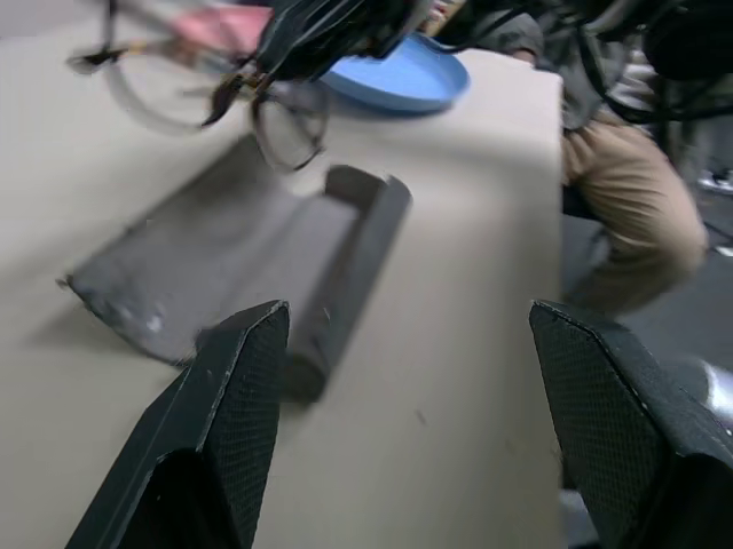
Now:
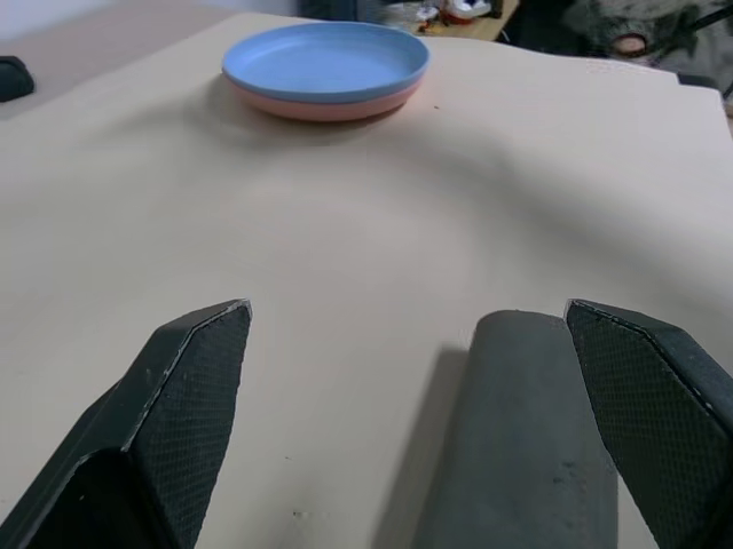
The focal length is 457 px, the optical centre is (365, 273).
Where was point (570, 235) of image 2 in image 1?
[423, 145]
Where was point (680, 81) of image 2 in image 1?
[534, 67]
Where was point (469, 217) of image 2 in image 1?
[348, 133]
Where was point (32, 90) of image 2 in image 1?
out of view
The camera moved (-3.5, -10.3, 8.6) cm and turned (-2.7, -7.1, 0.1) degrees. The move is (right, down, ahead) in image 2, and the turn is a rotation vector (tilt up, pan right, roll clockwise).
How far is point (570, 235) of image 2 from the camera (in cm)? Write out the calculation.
Same point in image 1: (423, 145)
Lens distortion: small
Without the rotation = (423, 145) rotated by (2.7, 7.1, -0.1) degrees = (483, 118)
Parallax in y = 118 - 235 = -117 px
Pixels from centre = 118 - 273 = -155 px
Depth = (focal length · move down - pixels from centre · move ahead) / parallax = (457 · (-10.3) - (-155) · 8.6) / (-117) = (-4707.1 - (-1333)) / (-117) = -3374.1 / (-117) = 28.8 cm
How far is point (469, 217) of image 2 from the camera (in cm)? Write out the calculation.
Same point in image 1: (348, 133)
Lens distortion: small
Without the rotation = (348, 133) rotated by (2.7, 7.1, -0.1) degrees = (405, 109)
Parallax in y = 109 - 217 = -108 px
Pixels from centre = 109 - 273 = -164 px
Depth = (focal length · move down - pixels from centre · move ahead) / parallax = (457 · (-10.3) - (-164) · 8.6) / (-108) = (-4707.1 - (-1410.4)) / (-108) = -3296.7 / (-108) = 30.5 cm
